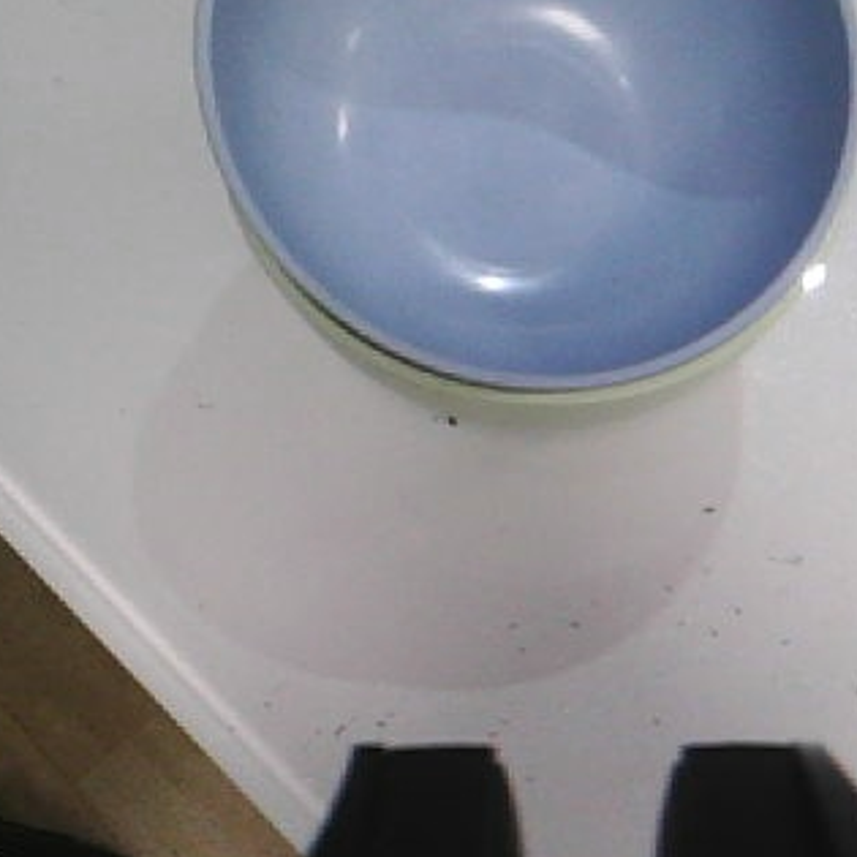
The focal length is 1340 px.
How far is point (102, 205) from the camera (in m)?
0.340
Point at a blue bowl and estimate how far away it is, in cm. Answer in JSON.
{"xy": [534, 107], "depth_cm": 32.9}
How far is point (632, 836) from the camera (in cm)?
28.9
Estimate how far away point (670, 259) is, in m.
0.314
